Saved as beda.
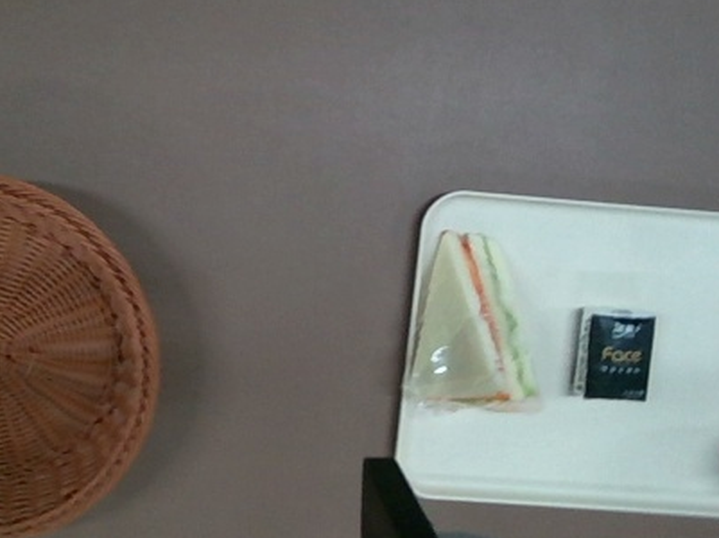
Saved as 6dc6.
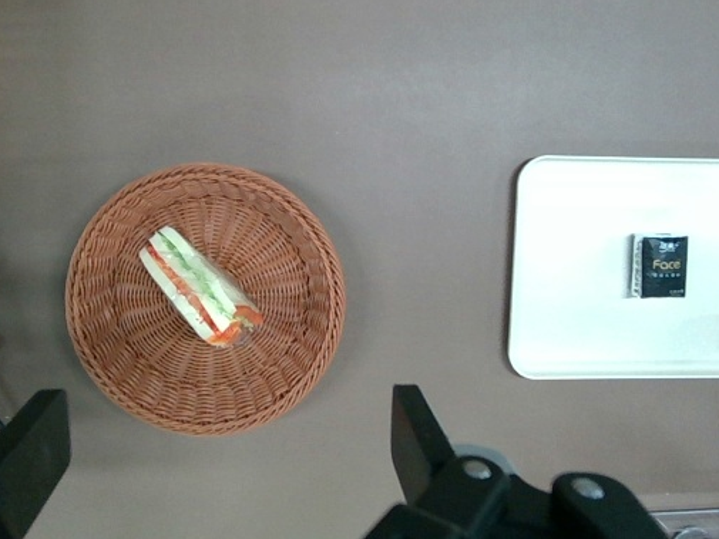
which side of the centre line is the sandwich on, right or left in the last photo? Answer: left
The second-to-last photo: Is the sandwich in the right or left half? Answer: right
